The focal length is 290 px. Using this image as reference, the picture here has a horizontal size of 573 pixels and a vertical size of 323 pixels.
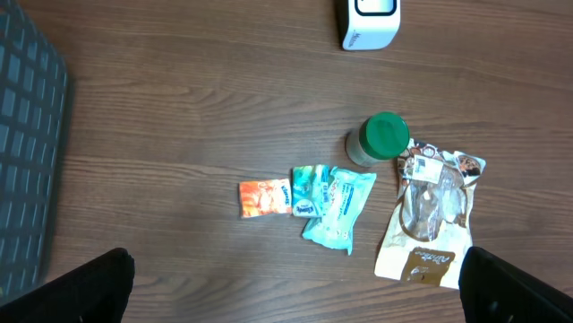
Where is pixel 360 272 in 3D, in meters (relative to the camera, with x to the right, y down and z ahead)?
(0.113, 0.170, 0.448)

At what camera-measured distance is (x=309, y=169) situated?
430mm

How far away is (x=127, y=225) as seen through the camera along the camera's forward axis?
0.411 meters

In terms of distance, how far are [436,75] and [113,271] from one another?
58.7 centimetres

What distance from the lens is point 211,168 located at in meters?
0.443

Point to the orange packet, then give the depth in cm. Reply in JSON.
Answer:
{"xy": [264, 197], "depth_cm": 41.6}

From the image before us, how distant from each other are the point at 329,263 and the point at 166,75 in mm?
388

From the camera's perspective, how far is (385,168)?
1.590 ft

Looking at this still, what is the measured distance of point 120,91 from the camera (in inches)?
17.44

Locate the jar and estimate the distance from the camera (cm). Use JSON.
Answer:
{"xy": [385, 135], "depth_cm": 40.3}

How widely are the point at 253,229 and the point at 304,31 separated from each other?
346 mm

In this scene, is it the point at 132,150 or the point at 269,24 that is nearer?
the point at 132,150

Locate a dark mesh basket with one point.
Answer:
(26, 161)

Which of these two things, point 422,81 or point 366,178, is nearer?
point 366,178

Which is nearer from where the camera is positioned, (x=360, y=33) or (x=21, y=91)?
(x=21, y=91)

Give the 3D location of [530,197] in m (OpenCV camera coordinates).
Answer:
(0.436, 0.064, 0.516)

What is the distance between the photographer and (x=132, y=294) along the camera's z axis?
90mm

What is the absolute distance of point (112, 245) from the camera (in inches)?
15.90

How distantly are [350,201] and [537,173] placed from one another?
1.236 feet

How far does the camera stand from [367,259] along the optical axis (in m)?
0.453
